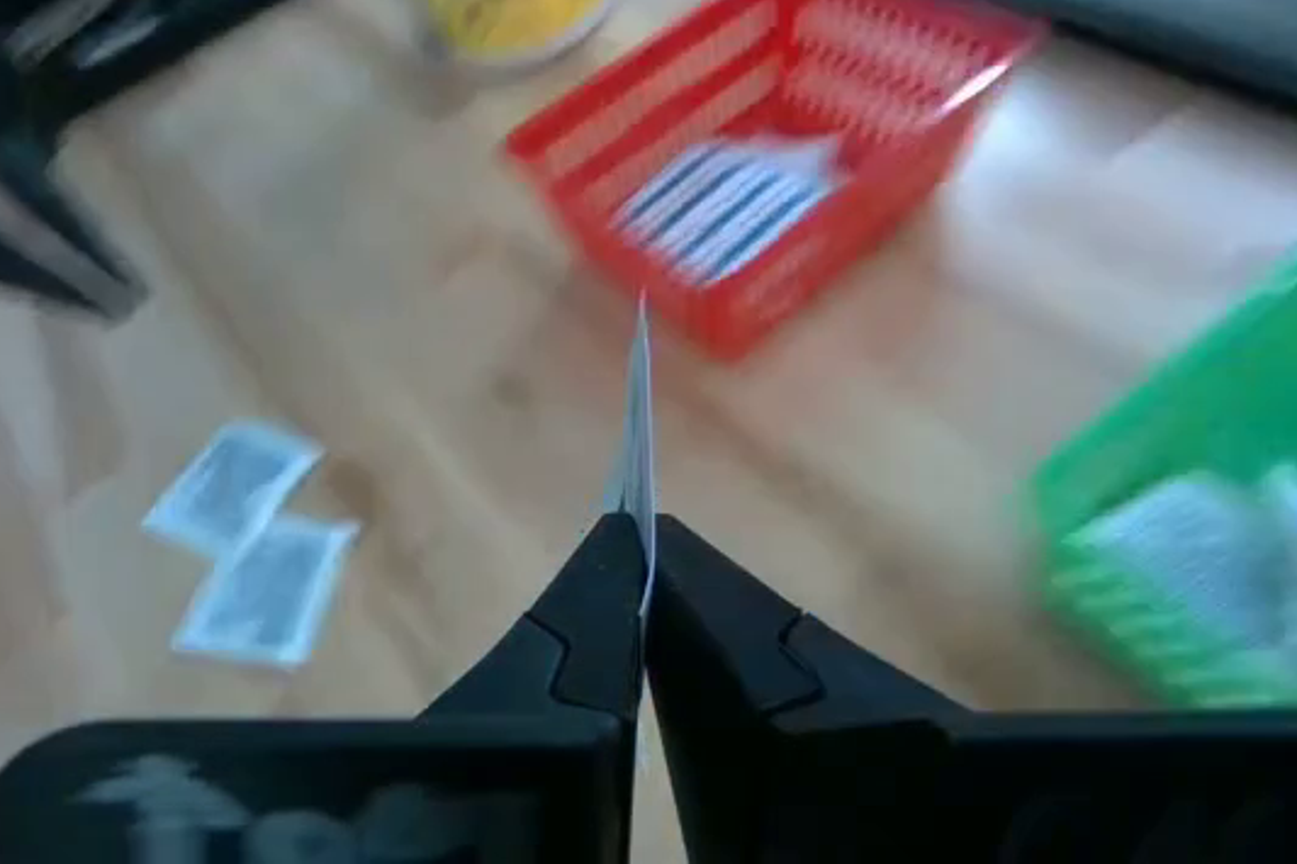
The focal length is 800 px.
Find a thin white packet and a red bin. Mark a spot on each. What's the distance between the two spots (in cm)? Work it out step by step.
Thin white packet: at (225, 497), depth ≈ 29.1 cm
Red bin: at (872, 64), depth ≈ 30.8 cm
Difference across the image ≈ 29.6 cm
Depth difference = 30.8 − 29.1 = 1.7 cm
Distance = √(difference across the image² + depth difference²) = √(29.6² + 1.7²) = 29.6 cm
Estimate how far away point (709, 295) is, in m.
0.232
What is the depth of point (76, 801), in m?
0.036
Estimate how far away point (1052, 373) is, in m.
0.253
